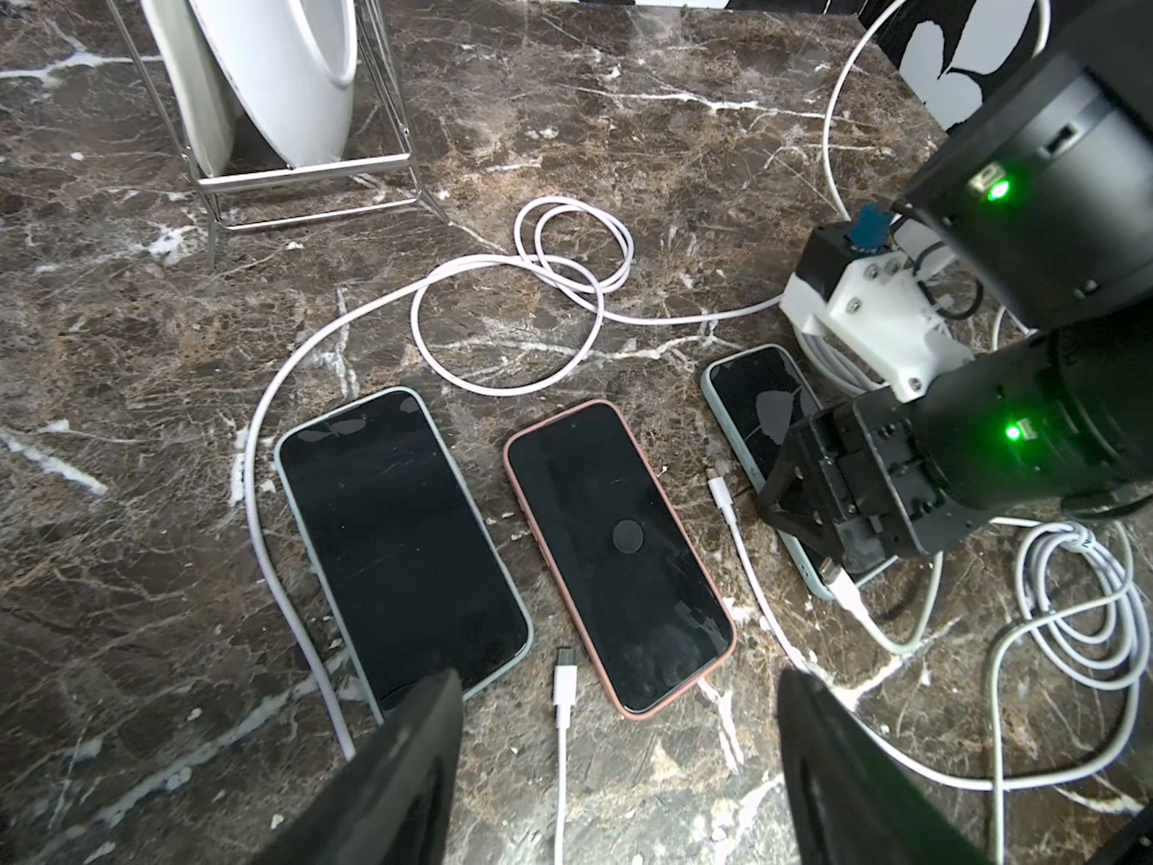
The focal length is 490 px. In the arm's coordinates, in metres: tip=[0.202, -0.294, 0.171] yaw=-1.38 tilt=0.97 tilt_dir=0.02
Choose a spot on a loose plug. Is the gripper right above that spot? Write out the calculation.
Loose plug: at (566, 675)
Where the gripper would land: (538, 691)
Error right in the picture ~ 0.013 m
Error up in the picture ~ 0.007 m
Picture right, in the arm's axes = (cos(yaw), sin(yaw)) = (cos(-1.38), sin(-1.38)) = (0.190, -0.982)
Picture up, in the arm's axes = (-sin(yaw), cos(yaw)) = (0.982, 0.190)
Move = error right * picture right + error up * picture up = 0.013 * (0.190, -0.982) + 0.007 * (0.982, 0.190) = (0.009, -0.011) m
Target = tip + move = (0.202, -0.294) + (0.009, -0.011) = (0.211, -0.305) m
Distance to move = sqrt(0.009**2 + (-0.011)**2) = 0.014 m
Lined up (within 0.02 m)? 0.014 < 0.02, so yes
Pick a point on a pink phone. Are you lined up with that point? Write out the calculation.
Pink phone: at (615, 557)
Where the gripper would land: (538, 691)
Error right in the picture ~ 0.036 m
Error up in the picture ~ 0.060 m
Picture right, in the arm's axes = (cos(yaw), sin(yaw)) = (cos(-1.38), sin(-1.38)) = (0.190, -0.982)
Picture up, in the arm's axes = (-sin(yaw), cos(yaw)) = (0.982, 0.190)
Move = error right * picture right + error up * picture up = 0.036 * (0.190, -0.982) + 0.060 * (0.982, 0.190) = (0.066, -0.024) m
Target = tip + move = (0.202, -0.294) + (0.066, -0.024) = (0.268, -0.318) m
Distance to move = sqrt(0.066**2 + (-0.024)**2) = 0.070 m
Lined up (within 0.02 m)? 0.070 >= 0.02, so no
